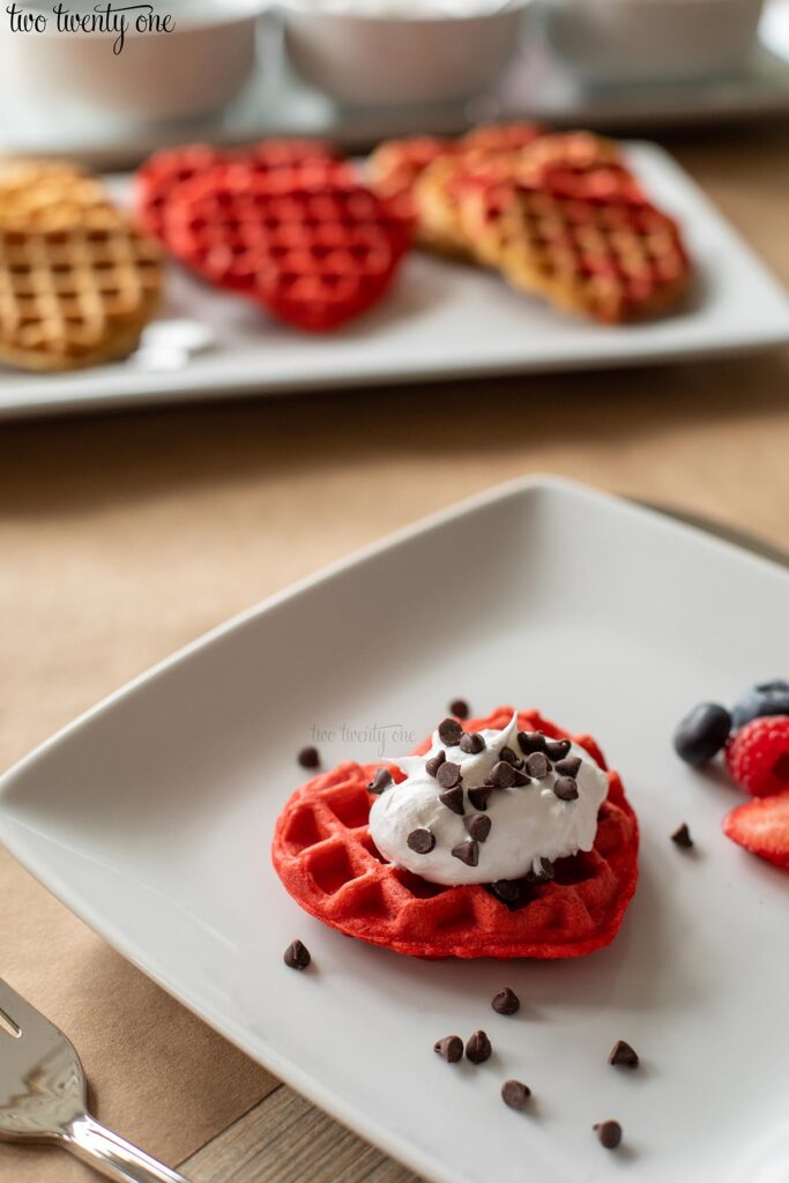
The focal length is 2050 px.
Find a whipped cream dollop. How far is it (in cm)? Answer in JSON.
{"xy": [485, 809], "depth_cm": 49.3}
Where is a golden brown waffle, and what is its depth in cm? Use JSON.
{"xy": [581, 243], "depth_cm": 80.8}
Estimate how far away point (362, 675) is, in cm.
57.8
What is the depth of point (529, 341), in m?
0.761
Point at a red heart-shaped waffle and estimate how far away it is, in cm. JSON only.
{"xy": [446, 913], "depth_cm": 49.0}
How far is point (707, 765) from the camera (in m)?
0.557
